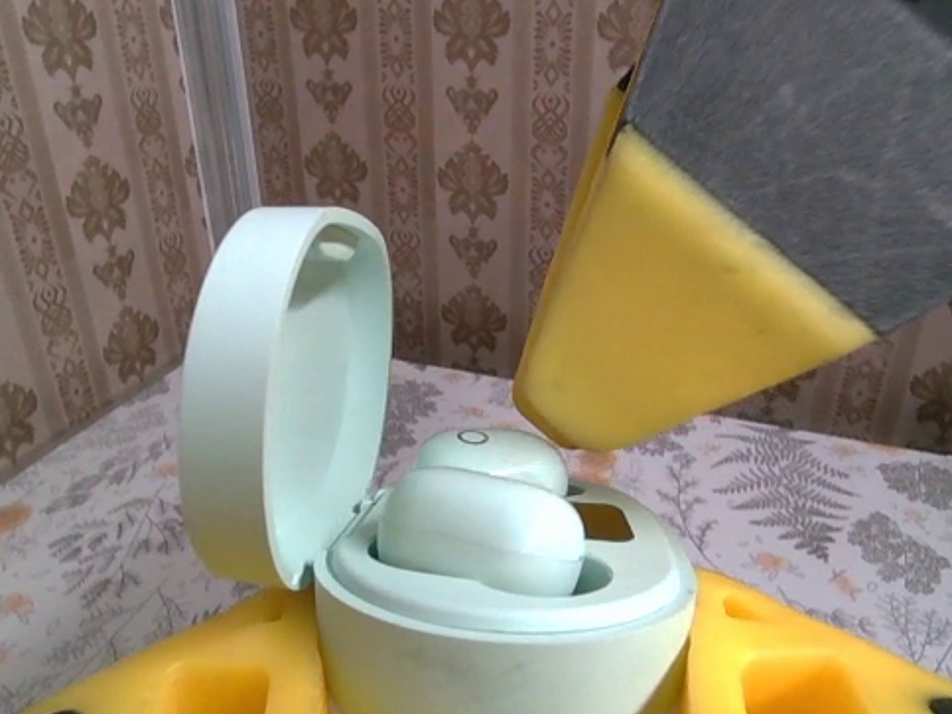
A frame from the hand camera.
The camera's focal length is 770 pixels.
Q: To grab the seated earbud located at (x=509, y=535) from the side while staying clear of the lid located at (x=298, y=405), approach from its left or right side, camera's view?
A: Right.
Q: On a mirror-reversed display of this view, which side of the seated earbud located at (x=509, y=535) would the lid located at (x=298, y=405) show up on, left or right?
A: Right.
